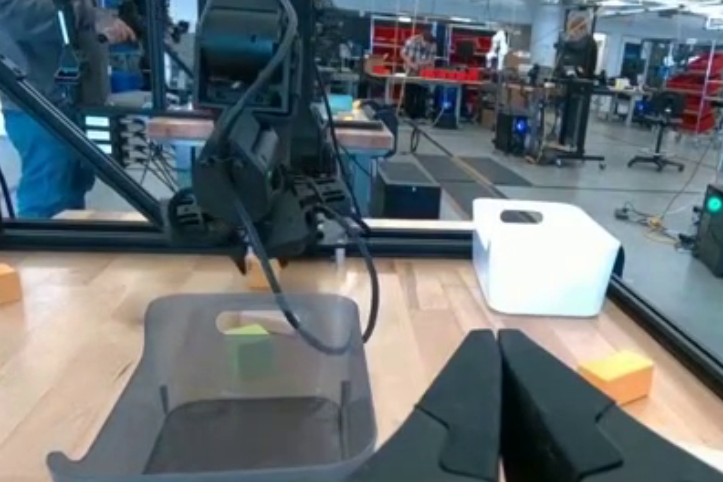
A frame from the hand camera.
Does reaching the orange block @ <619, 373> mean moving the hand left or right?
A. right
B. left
A. right
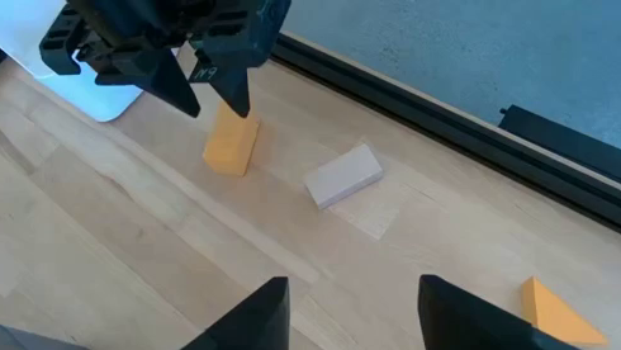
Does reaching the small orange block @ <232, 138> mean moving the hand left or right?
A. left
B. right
A. left
